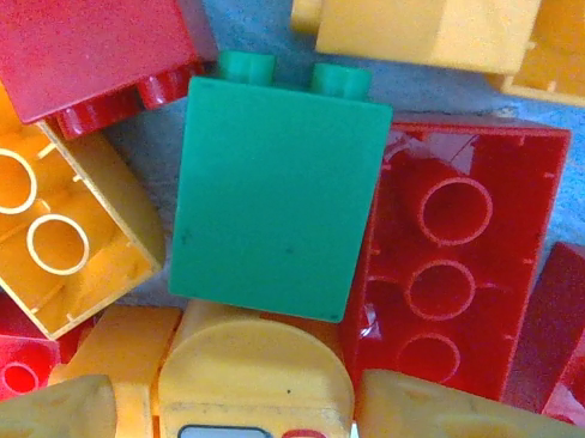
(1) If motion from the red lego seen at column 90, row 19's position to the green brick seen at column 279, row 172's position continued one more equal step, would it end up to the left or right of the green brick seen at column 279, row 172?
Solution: right
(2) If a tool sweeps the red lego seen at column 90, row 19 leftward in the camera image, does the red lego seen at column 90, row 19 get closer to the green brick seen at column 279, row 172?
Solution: no
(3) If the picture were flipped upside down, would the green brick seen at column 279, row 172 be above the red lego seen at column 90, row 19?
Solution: yes
